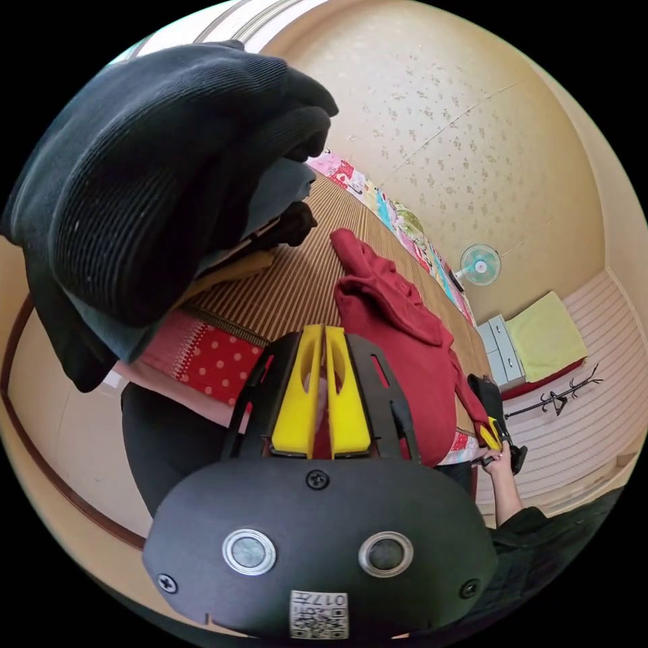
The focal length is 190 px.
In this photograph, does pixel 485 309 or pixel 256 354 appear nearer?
pixel 256 354

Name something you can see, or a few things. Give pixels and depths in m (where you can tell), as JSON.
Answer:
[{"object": "bed mat", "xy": [296, 290], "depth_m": 0.403}, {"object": "red shirt", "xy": [398, 351]}]

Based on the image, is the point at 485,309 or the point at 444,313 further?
the point at 485,309

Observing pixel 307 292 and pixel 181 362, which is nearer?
pixel 181 362

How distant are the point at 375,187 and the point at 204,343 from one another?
213.3 centimetres

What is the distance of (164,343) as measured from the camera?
9.53 inches

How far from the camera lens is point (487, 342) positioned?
2402 millimetres

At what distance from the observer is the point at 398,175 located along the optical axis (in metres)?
1.583

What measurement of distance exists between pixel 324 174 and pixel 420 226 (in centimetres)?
117.9

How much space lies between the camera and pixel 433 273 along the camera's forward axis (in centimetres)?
137.7

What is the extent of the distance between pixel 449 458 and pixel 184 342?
2.967ft

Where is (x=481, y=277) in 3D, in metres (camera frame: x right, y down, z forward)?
(1.784, -0.550, 1.707)

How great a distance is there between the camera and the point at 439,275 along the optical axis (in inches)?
59.78

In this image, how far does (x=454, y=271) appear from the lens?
218.4 centimetres

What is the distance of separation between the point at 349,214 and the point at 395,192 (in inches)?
57.16

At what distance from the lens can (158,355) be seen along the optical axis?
0.233m

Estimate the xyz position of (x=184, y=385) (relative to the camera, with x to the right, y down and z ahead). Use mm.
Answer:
(-215, 92, 239)

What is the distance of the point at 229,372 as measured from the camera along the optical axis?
0.893 feet
